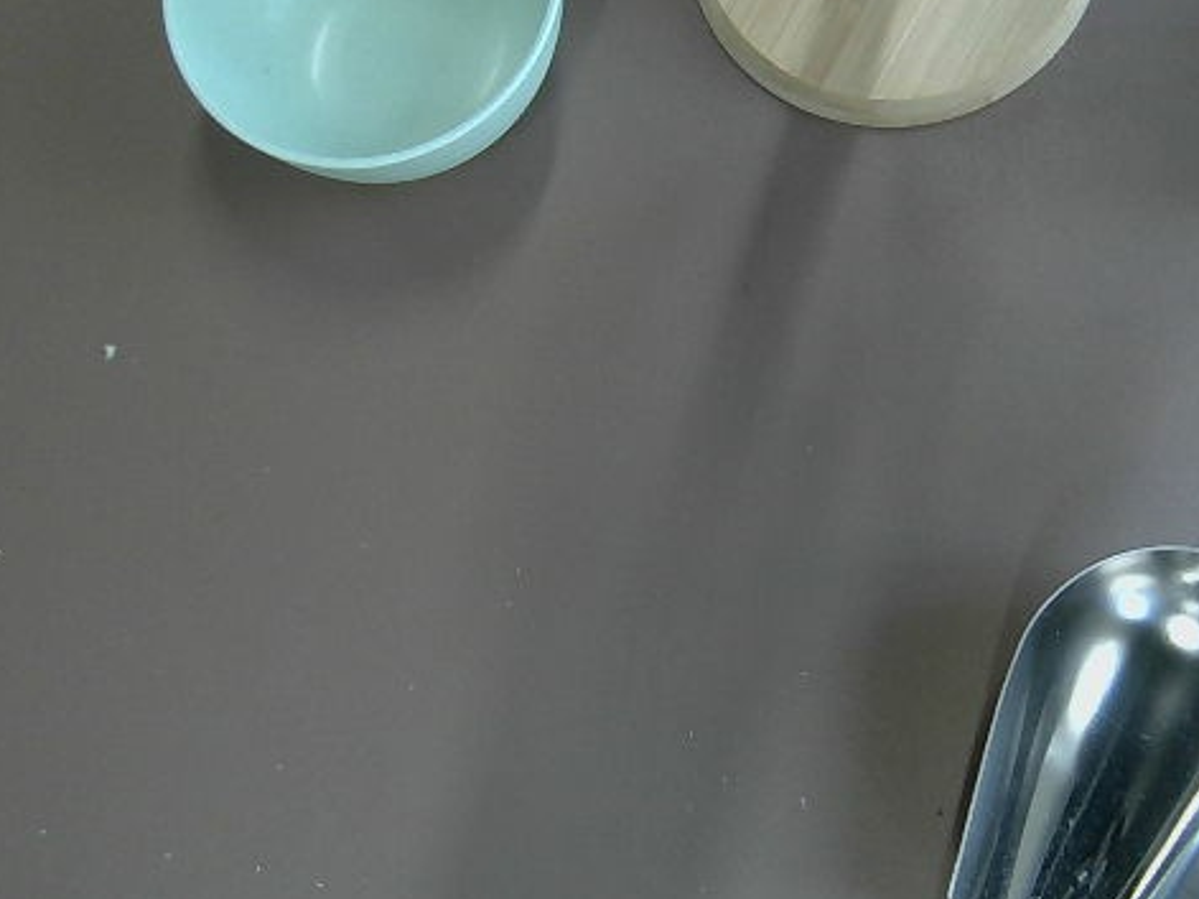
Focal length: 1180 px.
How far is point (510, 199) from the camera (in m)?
0.43
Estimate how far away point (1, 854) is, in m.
0.41
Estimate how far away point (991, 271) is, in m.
0.41
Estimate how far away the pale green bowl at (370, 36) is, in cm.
39.0
